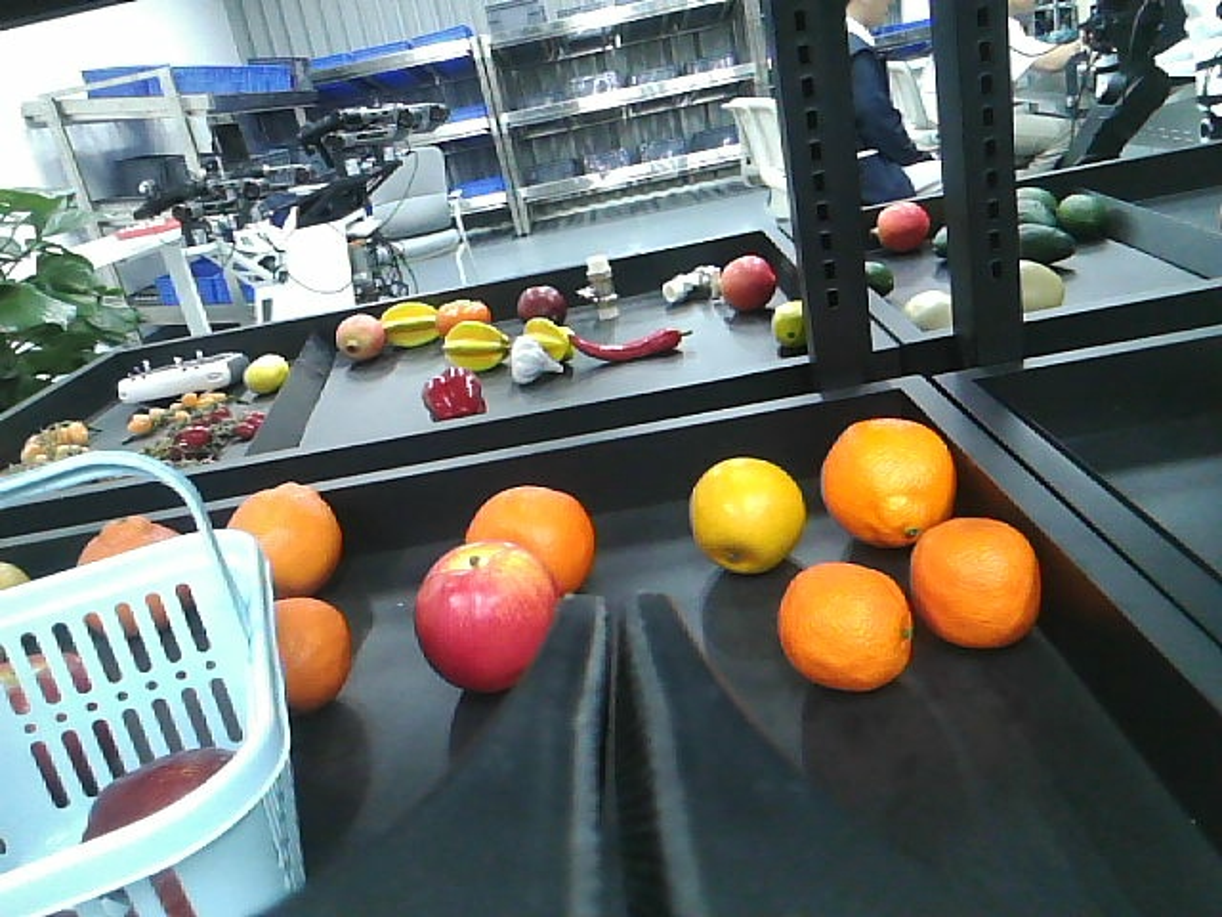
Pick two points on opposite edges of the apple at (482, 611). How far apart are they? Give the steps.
Physical span ≈ 9.5 cm
Opposite edges: (448, 680), (516, 545)
Span in the image = √((516 - 448)² + (680 - 545)²) = 151 px
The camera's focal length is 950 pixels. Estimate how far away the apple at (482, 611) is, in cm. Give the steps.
Distance from the camera = focal length · physical span / span in the image = 950 · 9.5 / 151 = 59.8 cm
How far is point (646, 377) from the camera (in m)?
1.20
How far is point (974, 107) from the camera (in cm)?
75.6
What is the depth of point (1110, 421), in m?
0.81
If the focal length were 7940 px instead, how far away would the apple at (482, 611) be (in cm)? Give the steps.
Distance from the camera = focal length · physical span / span in the image = 7940 · 9.5 / 151 = 499.5 cm
